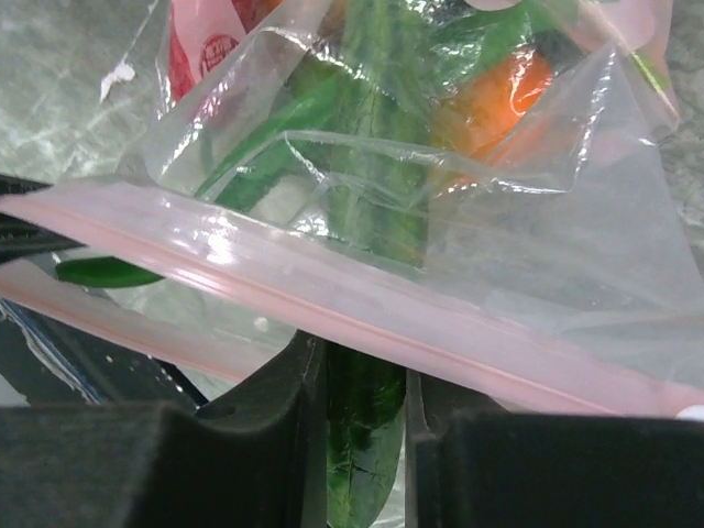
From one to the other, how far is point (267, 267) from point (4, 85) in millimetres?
343

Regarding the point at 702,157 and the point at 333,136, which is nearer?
the point at 333,136

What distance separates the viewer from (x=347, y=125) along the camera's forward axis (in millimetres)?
132

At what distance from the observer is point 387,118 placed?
0.129 metres

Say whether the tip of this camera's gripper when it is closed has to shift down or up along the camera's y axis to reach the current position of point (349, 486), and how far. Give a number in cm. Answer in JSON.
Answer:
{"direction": "down", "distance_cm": 3.8}

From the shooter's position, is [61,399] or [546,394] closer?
[546,394]

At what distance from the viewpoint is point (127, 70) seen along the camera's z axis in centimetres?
30.2

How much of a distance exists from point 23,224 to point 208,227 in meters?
0.054

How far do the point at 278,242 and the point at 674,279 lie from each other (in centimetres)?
20.7

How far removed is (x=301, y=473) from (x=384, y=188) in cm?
7.5

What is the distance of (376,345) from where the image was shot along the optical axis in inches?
3.72

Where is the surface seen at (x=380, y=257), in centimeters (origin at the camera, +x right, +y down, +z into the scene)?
(0.8, -0.2, 12.5)

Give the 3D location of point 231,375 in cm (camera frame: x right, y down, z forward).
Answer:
(-7.6, 7.2, 31.3)

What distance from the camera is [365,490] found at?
123 millimetres

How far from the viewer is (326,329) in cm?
9.6

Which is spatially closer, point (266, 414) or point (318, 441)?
point (266, 414)

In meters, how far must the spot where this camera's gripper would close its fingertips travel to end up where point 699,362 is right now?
0.176

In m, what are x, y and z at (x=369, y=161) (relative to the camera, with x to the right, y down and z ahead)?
(0.005, -0.027, 0.128)

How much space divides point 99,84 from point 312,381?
299 mm

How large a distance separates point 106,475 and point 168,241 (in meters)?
0.072

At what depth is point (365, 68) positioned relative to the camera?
0.431 ft

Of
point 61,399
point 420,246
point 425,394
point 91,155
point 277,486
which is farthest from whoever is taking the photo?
point 61,399

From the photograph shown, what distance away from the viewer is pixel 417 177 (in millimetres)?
129

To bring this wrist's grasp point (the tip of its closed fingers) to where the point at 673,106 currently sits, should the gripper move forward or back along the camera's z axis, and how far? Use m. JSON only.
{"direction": "forward", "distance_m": 0.056}

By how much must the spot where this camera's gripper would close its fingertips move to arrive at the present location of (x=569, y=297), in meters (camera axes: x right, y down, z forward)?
(0.102, -0.001, 0.081)

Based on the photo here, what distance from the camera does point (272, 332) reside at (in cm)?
30.3

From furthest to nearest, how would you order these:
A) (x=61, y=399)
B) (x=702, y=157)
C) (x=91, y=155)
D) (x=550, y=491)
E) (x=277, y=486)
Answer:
(x=61, y=399) > (x=91, y=155) > (x=702, y=157) > (x=277, y=486) > (x=550, y=491)
